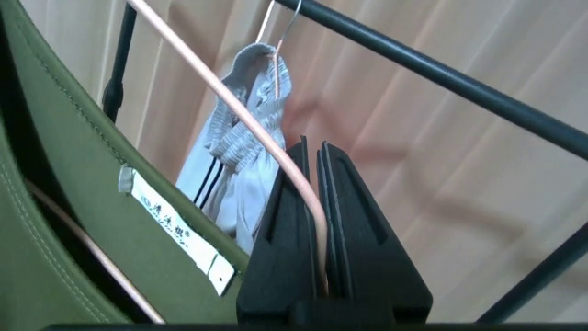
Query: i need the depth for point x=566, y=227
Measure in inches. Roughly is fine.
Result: 20 in
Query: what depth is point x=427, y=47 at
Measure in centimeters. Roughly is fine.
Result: 48 cm
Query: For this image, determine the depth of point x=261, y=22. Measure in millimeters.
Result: 587 mm
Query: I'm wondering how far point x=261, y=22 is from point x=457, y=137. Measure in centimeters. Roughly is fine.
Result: 43 cm
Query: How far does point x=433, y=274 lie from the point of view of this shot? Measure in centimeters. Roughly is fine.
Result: 63 cm
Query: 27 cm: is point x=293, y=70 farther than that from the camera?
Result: Yes
